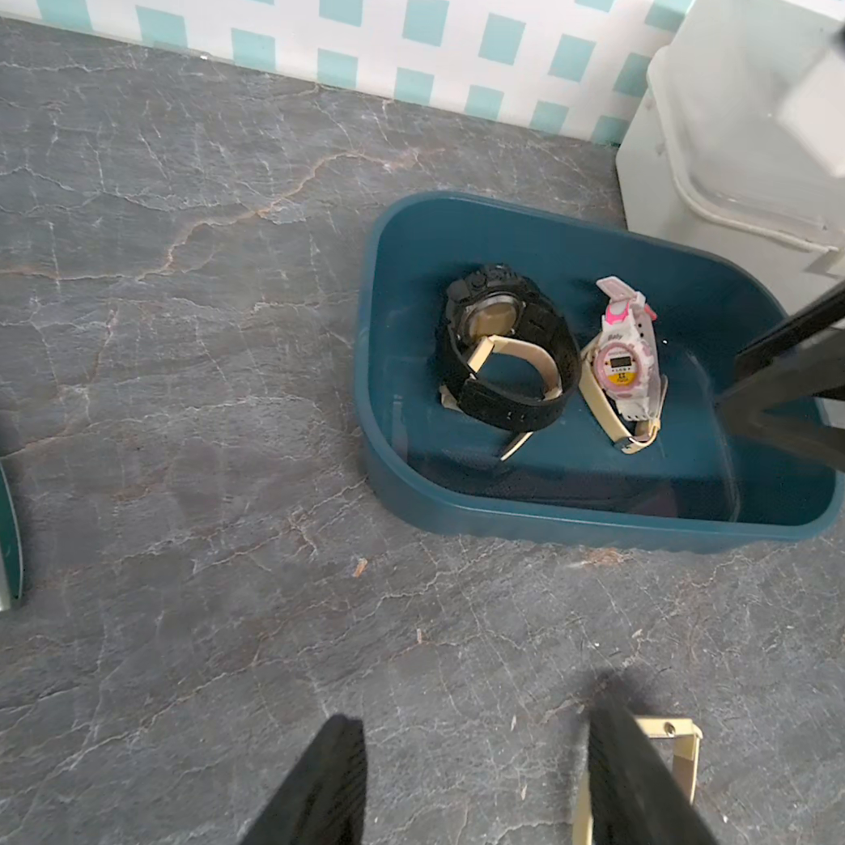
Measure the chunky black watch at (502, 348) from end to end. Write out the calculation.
Actual span ≈ 8.3 cm
Edges: (466, 276), (542, 428)
Span in the image = √((542 − 466)² + (428 − 276)²) = 170 px
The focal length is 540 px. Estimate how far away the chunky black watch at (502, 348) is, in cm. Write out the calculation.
Depth = focal length × actual span / span in the image = 540 × 8.3 / 170 = 26.4 cm
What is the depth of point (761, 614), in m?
0.30
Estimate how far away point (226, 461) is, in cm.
25.4
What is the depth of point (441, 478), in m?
0.28
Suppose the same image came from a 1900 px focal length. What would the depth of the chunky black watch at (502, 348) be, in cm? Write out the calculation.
Depth = focal length × actual span / span in the image = 1900 × 8.3 / 170 = 92.8 cm
